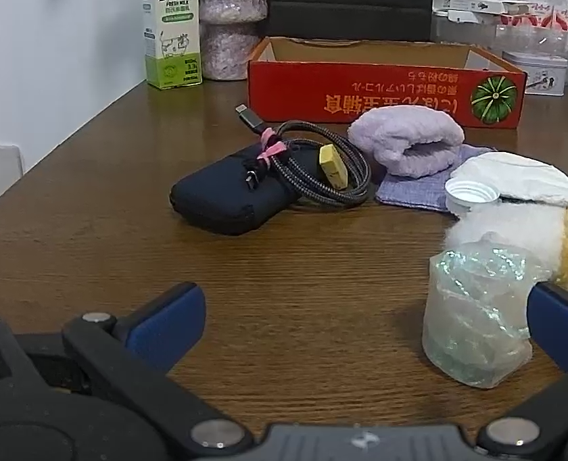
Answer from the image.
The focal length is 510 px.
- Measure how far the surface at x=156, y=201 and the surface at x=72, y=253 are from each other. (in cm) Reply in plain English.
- Straight line: 9.2 centimetres.
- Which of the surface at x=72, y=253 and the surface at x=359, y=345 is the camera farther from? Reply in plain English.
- My answer is the surface at x=72, y=253.
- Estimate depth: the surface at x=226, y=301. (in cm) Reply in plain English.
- Maybe 28.0 centimetres.
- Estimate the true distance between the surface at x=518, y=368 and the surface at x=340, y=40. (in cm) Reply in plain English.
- It's about 63.0 centimetres.
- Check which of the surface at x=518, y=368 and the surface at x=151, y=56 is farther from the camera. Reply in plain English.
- The surface at x=151, y=56, I'd say.
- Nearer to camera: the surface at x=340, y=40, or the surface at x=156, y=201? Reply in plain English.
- The surface at x=156, y=201 is closest.
